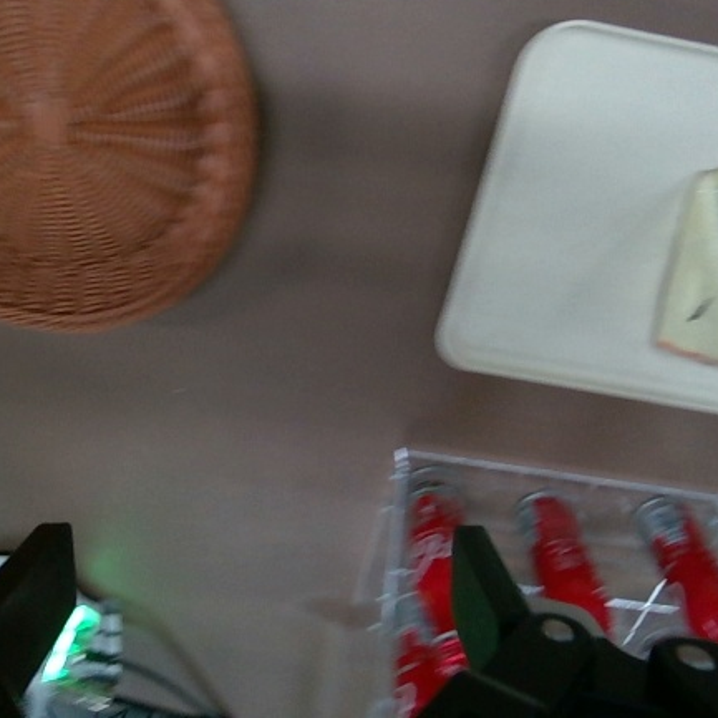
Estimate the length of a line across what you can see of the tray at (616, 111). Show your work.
Physical span ~ 27.9 cm
Opposite edges: (636, 399), (698, 43)
Span in the image = sqrt((698 - 636)**2 + (399 - 43)**2) = 361 px
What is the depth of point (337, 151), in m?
0.462
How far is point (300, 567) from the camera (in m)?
0.675
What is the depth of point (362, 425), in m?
0.580
